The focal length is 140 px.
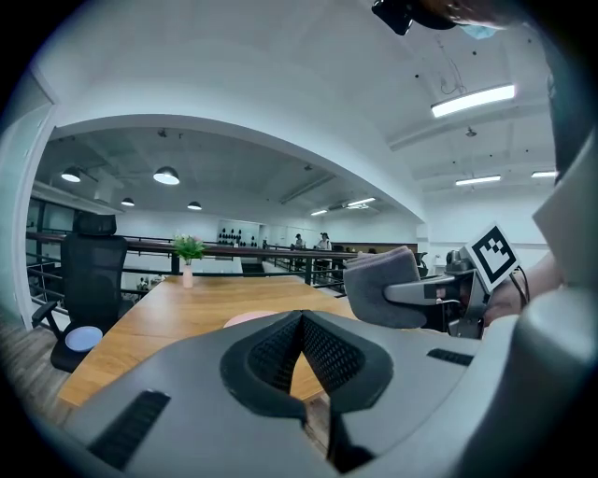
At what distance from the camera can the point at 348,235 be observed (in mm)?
5610

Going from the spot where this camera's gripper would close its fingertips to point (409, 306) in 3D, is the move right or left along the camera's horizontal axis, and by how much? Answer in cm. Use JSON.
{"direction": "right", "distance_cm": 16.1}

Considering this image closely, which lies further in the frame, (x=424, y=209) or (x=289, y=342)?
(x=424, y=209)

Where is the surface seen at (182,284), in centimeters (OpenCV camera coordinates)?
(-70.0, 26.6, 69.3)

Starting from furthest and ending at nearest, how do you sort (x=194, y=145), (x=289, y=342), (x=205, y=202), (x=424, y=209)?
1. (x=205, y=202)
2. (x=424, y=209)
3. (x=194, y=145)
4. (x=289, y=342)

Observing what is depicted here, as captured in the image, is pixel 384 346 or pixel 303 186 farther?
pixel 303 186

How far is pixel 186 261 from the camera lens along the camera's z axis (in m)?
0.69

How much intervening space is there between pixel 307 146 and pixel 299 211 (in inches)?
165.58

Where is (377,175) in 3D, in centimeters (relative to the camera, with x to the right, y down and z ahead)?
(152.2, -125.2, 233.0)

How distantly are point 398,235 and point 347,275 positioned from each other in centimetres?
573.2

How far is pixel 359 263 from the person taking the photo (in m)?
0.22

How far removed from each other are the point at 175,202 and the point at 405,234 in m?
8.52

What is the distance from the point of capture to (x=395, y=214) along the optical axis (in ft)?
15.56

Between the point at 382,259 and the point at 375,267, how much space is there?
19mm

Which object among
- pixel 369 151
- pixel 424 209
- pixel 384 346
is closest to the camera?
pixel 384 346

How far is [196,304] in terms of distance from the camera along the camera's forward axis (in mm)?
507

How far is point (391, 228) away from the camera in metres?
4.82

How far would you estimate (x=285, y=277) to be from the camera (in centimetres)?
125.7

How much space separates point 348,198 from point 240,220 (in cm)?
436.2

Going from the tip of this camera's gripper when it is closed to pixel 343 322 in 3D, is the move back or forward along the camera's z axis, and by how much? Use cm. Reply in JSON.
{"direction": "back", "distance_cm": 2.9}

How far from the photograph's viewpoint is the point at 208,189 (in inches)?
181.31

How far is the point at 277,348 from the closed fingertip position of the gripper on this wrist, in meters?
0.04

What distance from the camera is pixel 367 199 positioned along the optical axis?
4.89 meters

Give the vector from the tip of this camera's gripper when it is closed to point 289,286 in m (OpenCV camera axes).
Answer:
(-0.073, 0.283, 0.893)

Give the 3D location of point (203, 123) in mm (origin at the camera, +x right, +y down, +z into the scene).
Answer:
(-960, -1188, 1014)

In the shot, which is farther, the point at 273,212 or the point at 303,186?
the point at 273,212

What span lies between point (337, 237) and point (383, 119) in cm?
431.0
